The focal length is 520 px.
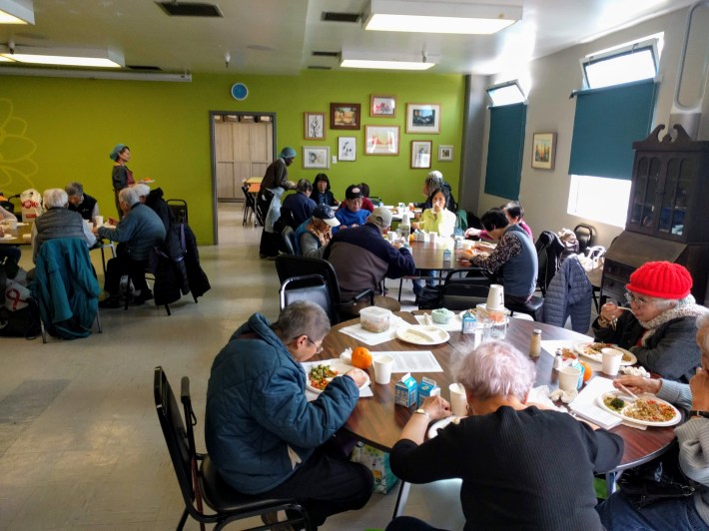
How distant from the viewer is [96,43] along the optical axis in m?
5.76

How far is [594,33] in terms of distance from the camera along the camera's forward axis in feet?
17.7

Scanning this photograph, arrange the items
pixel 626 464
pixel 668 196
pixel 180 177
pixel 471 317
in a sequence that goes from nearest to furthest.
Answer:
pixel 626 464, pixel 471 317, pixel 668 196, pixel 180 177

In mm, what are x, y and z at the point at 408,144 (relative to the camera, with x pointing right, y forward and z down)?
(921, 8750, -2054)

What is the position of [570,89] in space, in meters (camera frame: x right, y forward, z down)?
(2.57, 6.13, -2.09)

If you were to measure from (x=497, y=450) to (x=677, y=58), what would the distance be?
4568mm

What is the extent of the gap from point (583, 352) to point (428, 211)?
137 inches

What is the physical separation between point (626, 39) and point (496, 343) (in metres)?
4.91

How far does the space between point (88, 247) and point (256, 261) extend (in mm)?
3047

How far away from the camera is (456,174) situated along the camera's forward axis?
9.05 metres

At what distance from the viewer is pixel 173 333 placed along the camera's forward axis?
4.55 meters

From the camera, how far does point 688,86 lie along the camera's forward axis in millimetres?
4266

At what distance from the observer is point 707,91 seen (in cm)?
400

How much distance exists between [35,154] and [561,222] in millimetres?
7841

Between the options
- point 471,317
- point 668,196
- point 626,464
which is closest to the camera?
point 626,464

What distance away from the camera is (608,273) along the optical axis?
449 cm

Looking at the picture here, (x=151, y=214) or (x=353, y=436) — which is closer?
(x=353, y=436)

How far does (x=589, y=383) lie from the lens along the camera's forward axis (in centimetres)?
200

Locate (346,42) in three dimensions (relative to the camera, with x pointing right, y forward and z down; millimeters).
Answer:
(-100, 6086, -2628)

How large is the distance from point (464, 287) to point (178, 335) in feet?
8.15

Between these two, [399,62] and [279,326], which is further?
[399,62]

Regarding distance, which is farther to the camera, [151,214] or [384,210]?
[151,214]

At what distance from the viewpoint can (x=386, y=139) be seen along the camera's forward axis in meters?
8.68
